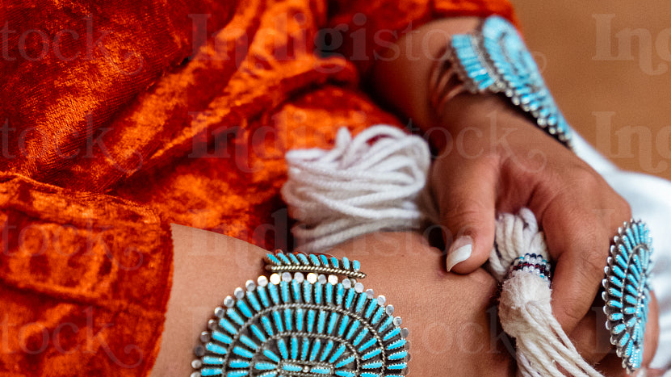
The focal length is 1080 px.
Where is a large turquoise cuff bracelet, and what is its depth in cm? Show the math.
Pixel: (302, 346)
Edge pixels: (190, 363), (406, 334)
Size in pixels = √((406 - 190)² + (363 - 334)²) = 218 px
Actual size ≈ 7.8 cm
Depth = focal length · actual size / size in pixels = 1080 · 7.8 / 218 = 38.6 cm
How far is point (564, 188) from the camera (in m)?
0.445
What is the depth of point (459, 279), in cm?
42.7
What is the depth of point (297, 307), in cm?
38.4
